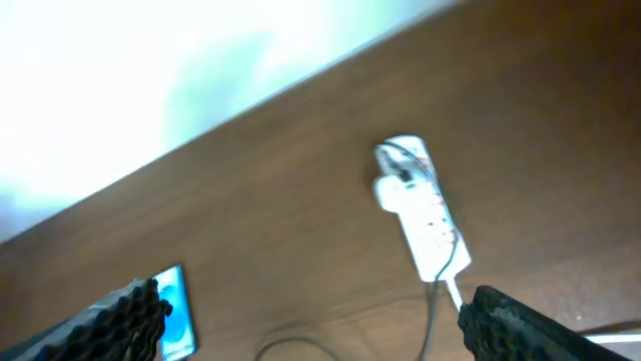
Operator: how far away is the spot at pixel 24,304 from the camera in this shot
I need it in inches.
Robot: 30.2
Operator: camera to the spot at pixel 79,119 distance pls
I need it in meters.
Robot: 0.544
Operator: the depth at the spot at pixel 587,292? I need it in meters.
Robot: 0.383
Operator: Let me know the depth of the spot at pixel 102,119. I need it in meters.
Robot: 0.559
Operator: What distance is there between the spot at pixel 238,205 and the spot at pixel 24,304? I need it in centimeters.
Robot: 62.6
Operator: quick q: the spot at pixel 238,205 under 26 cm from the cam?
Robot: No.
